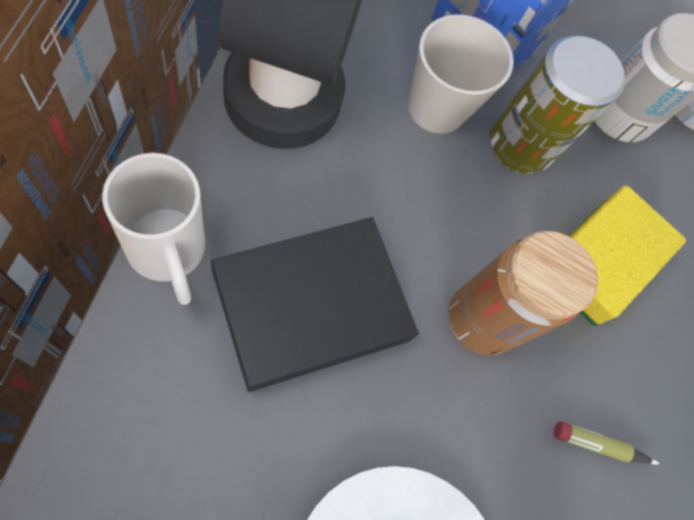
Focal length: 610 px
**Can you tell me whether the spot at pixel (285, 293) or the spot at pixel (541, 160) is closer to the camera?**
The spot at pixel (285, 293) is nearer the lens.

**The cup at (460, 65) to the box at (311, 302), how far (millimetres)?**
That's roughly 278 millimetres.

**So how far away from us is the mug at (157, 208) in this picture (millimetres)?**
513 millimetres.

